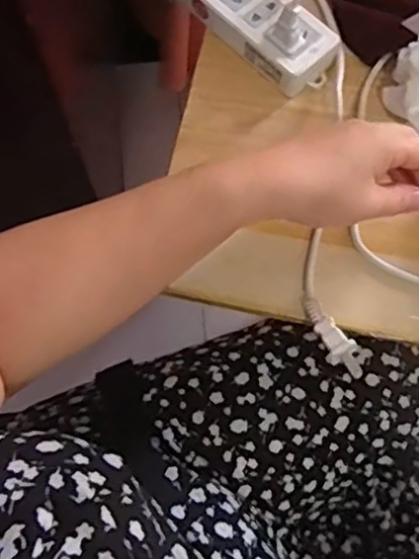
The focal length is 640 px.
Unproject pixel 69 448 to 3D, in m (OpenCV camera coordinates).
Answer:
(-0.067, 0.079, 0.325)

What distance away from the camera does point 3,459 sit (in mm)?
310

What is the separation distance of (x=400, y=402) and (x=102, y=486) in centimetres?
27.5

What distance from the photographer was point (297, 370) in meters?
0.504

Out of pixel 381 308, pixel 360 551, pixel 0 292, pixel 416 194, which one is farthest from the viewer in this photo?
pixel 360 551

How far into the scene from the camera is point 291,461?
49.9 cm

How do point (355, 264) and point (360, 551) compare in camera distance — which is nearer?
point (355, 264)

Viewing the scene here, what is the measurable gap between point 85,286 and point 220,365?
0.187m

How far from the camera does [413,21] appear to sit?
1.569 ft

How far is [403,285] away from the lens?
0.467 metres

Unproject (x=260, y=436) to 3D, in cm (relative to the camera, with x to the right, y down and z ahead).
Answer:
(3.7, 11.2, 49.2)

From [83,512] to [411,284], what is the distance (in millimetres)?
281

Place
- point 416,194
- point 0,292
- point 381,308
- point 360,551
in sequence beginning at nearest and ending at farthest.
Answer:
point 0,292 < point 416,194 < point 381,308 < point 360,551

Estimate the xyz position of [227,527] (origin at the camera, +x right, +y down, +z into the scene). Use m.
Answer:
(0.012, 0.155, 0.438)

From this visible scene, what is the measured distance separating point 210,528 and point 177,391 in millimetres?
106

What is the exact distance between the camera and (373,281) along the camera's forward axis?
1.532ft

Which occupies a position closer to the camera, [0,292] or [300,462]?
[0,292]

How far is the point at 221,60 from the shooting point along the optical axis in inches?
20.08

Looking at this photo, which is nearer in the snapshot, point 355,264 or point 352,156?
point 352,156

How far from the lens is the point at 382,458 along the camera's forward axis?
531 millimetres

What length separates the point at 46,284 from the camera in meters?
0.350

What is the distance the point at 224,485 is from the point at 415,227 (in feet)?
0.753

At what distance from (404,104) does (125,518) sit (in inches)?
13.23
